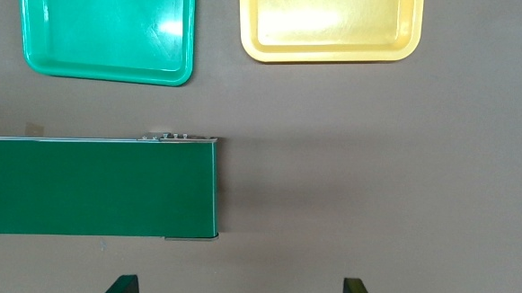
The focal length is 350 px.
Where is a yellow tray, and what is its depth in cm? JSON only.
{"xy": [320, 1], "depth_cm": 52.1}
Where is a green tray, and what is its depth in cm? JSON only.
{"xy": [108, 7], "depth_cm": 52.3}
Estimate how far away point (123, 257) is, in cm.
62.2
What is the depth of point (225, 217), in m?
0.603
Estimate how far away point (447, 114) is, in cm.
56.1
